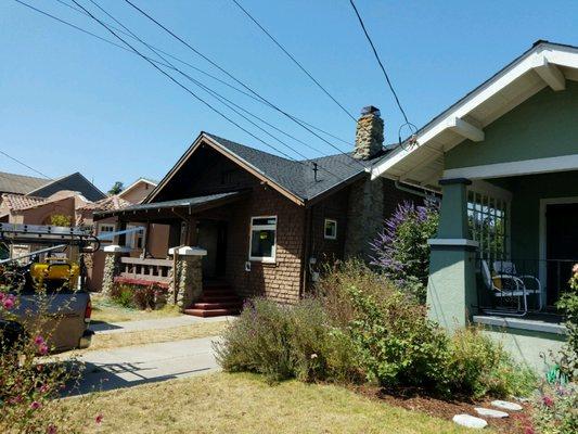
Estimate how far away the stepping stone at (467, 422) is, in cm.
457.0
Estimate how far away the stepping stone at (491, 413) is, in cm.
487.1
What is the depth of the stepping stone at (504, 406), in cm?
516.0
